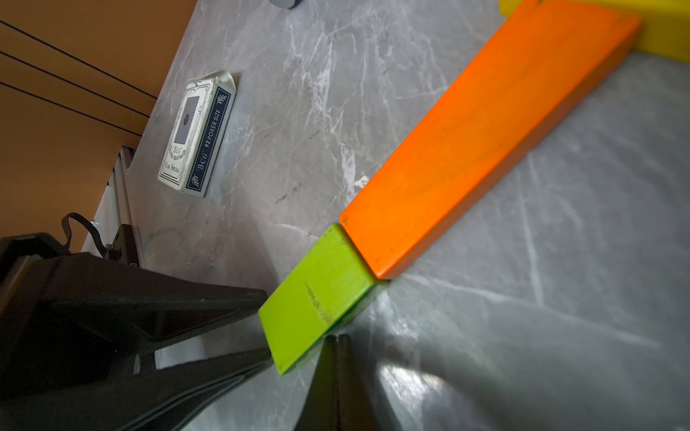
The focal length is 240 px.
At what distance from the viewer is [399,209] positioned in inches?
3.27

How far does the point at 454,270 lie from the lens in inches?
3.21

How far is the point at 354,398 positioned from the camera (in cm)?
6.4

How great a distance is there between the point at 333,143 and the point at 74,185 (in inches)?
22.22

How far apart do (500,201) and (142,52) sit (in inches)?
22.48

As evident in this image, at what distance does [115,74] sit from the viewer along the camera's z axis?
405 mm

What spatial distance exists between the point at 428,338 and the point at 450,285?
0.018m

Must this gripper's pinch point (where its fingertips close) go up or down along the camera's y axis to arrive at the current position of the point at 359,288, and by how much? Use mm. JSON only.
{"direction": "up", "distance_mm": 25}

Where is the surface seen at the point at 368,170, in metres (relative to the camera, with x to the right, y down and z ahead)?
(0.014, -0.017, 0.111)

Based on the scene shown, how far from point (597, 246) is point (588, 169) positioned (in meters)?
0.020

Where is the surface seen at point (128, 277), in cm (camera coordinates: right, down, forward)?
(-9.2, 2.7, 10.6)

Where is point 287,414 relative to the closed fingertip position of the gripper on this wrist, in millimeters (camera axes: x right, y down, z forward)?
(-23, 36, 15)

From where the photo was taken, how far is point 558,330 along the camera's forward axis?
6.4 cm

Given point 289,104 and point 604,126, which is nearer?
point 604,126

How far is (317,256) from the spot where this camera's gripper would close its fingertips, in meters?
0.035

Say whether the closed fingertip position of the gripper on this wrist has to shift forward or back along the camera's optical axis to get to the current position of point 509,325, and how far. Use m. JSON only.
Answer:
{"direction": "back", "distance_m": 0.025}

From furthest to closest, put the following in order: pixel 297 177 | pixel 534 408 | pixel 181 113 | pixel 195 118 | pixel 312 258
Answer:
pixel 181 113
pixel 195 118
pixel 297 177
pixel 312 258
pixel 534 408

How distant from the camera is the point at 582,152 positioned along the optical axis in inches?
2.69

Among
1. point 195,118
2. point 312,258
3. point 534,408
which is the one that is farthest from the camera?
point 195,118

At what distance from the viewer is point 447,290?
8.1cm

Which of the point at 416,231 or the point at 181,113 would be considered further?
the point at 181,113

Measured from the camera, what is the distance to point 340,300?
0.089 m

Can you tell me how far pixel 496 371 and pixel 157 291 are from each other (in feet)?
0.441

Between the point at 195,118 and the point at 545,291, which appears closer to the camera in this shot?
the point at 545,291

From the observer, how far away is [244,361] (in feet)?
0.353

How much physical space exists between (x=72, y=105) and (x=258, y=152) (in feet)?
1.481

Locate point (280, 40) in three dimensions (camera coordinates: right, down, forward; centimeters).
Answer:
(-4.3, -12.0, 18.2)
